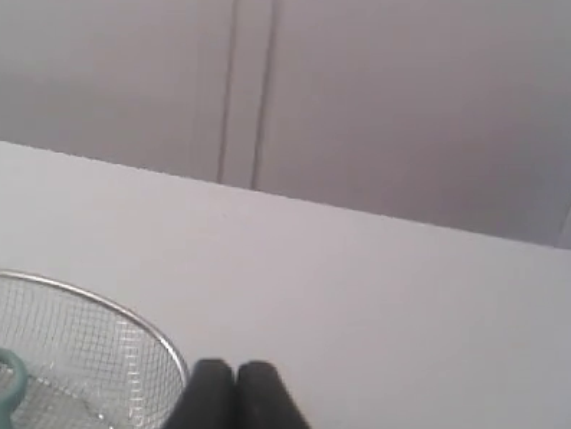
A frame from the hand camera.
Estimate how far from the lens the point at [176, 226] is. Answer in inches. about 29.6 inches
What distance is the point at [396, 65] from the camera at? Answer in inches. about 46.2 inches
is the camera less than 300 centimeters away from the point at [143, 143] yes
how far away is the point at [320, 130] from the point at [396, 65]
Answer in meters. about 0.173 meters
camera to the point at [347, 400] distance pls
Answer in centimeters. about 56.1 centimeters
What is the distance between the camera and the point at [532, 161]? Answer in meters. about 1.224 meters
